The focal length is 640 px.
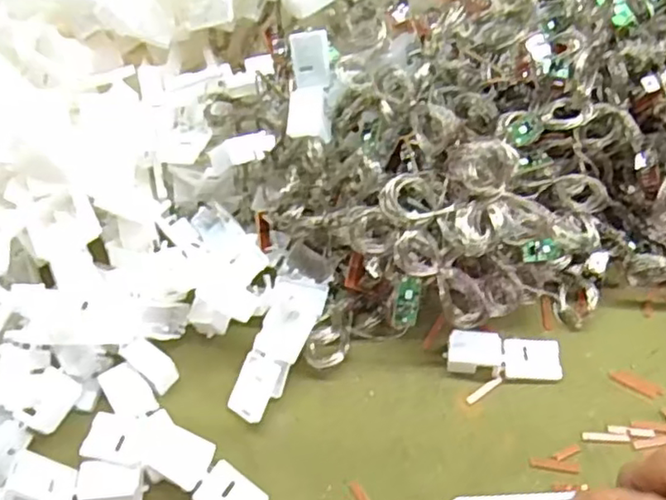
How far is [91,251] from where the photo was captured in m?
0.312

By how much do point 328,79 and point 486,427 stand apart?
0.182 m

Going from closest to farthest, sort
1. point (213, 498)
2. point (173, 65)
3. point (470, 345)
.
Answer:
point (213, 498), point (470, 345), point (173, 65)

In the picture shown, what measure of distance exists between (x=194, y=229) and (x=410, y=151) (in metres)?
0.119

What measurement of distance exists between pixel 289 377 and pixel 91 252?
0.113 meters

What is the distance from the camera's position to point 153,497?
276 millimetres

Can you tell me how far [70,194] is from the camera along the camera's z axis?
29.6 cm

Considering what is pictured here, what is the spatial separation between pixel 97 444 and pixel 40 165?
0.128 meters

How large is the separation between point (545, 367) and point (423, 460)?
0.248 feet

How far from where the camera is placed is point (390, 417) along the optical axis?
29.6 centimetres

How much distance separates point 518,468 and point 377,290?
105mm

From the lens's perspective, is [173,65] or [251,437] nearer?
[251,437]

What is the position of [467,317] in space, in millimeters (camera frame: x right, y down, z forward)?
(62, 31, 294)

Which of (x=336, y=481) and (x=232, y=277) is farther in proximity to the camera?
(x=232, y=277)

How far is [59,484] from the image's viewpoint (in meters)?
0.266

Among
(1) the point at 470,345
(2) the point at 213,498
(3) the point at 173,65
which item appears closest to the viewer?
(2) the point at 213,498

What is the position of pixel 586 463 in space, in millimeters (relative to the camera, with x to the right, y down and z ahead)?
(114, 96, 284)

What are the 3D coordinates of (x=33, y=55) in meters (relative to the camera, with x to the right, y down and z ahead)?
(-0.149, -0.097, 0.322)

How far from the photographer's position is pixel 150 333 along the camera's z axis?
30.3 cm

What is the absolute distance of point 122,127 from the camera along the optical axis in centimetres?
31.9

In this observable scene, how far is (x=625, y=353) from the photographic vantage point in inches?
12.38

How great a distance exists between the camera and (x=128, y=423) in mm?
283
